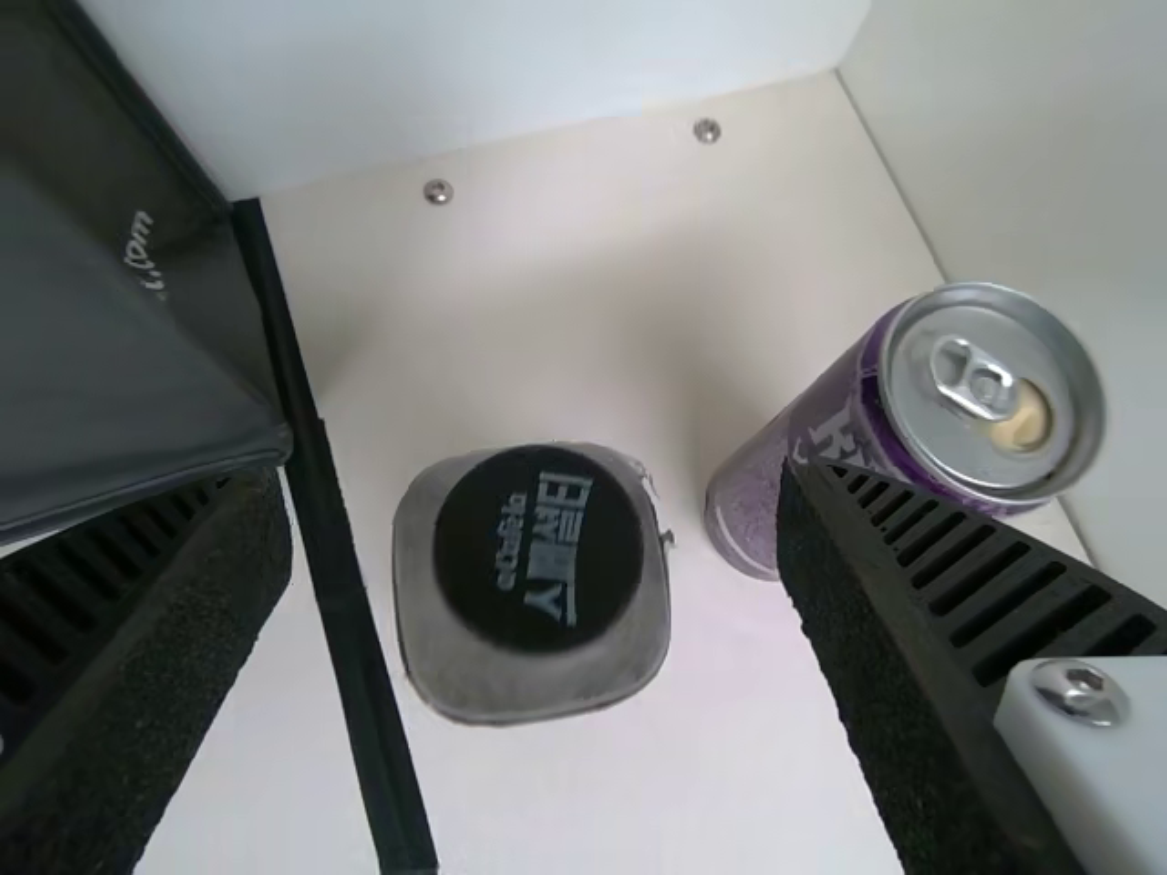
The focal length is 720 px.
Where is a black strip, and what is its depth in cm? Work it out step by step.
Pixel: (391, 792)
Edges: (305, 545), (351, 533)
Apparent size = √((351 − 305)² + (545 − 533)²) = 48 px
True size ≈ 1.8 cm
Distance from the camera = focal length × true size / apparent size = 720 × 1.8 / 48 = 27.0 cm
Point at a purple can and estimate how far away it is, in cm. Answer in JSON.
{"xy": [967, 396], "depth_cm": 16.2}
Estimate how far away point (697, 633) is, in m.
0.290
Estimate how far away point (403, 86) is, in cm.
30.3
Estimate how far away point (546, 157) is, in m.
0.351
